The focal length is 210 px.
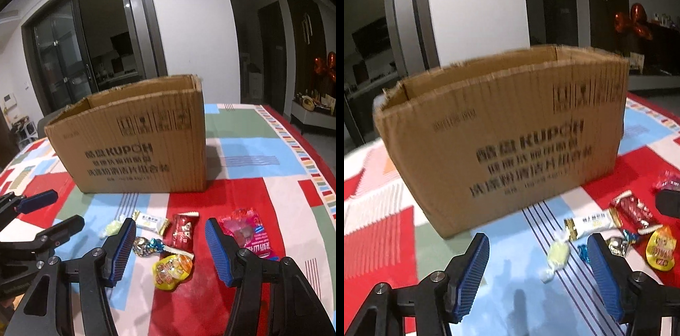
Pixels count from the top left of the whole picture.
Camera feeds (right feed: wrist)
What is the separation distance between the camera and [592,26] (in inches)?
73.70

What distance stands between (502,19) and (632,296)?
55.07 inches

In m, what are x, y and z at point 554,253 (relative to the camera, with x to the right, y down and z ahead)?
(0.037, 0.076, 0.170)

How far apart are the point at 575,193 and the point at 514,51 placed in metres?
0.210

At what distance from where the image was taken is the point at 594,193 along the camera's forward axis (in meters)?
0.230

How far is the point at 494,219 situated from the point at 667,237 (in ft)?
0.601

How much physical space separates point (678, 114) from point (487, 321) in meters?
2.826

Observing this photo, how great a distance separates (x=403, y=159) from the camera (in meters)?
0.143

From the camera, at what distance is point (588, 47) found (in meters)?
2.084

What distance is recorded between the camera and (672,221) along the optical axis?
0.569 feet

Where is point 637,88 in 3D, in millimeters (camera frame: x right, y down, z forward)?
(1526, -1036, 2085)

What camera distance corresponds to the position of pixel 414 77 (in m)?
0.229

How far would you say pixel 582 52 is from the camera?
22.5cm

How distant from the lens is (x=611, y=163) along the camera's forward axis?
23.6cm

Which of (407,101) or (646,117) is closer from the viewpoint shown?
(407,101)

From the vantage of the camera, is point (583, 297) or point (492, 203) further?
point (492, 203)

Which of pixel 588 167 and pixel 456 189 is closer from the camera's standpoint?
pixel 456 189
